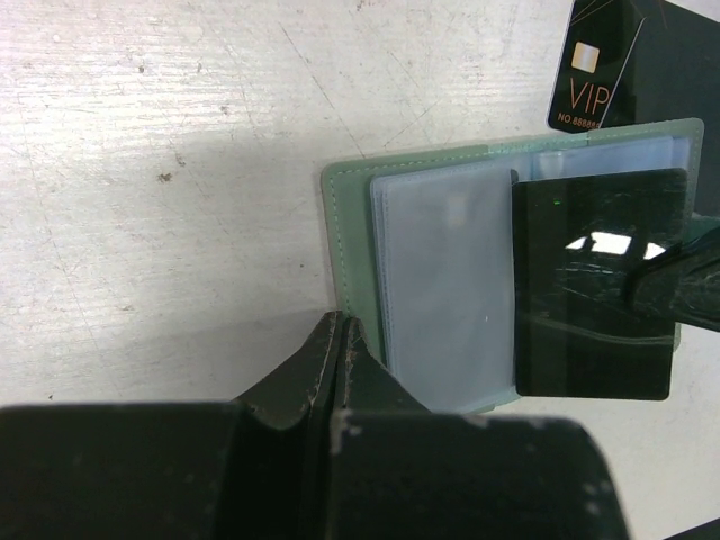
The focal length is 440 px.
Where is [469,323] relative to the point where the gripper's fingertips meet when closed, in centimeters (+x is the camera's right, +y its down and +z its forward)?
(4.5, 0.0, 1.0)

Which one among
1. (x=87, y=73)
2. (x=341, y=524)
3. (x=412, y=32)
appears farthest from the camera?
(x=412, y=32)

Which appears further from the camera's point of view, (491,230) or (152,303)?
(491,230)

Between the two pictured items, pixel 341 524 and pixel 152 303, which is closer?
pixel 341 524

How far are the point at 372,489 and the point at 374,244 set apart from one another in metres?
0.119

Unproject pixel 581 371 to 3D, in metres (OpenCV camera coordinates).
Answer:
(0.082, 0.035, 0.161)

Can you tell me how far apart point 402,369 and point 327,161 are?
2.96 inches

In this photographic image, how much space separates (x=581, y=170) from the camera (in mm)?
161

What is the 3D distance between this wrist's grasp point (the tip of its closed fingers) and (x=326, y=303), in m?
0.009

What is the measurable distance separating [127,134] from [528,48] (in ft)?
0.432

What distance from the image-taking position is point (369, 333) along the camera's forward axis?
15.3cm

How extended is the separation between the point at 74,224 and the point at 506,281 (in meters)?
0.139

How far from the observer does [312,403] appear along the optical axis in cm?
7.8

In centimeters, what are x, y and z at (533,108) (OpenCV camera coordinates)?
(6.3, -6.0, 15.7)

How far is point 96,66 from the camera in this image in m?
0.114

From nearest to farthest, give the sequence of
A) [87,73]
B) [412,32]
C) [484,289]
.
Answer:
1. [87,73]
2. [412,32]
3. [484,289]

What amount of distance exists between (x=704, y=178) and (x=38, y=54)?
0.246 metres

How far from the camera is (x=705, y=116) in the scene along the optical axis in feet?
0.601

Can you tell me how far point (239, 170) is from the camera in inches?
5.17

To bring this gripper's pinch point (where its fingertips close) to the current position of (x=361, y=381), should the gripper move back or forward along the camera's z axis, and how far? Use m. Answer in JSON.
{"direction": "back", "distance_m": 0.060}

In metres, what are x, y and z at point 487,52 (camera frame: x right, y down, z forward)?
(0.044, -0.075, 0.147)

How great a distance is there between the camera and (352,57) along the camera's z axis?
0.439ft

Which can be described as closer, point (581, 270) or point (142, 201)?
point (142, 201)

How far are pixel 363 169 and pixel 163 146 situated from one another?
60 millimetres

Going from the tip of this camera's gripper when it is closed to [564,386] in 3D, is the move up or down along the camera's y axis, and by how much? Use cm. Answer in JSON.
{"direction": "down", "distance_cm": 2.5}

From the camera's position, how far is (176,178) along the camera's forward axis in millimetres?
126

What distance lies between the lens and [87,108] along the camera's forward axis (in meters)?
0.115
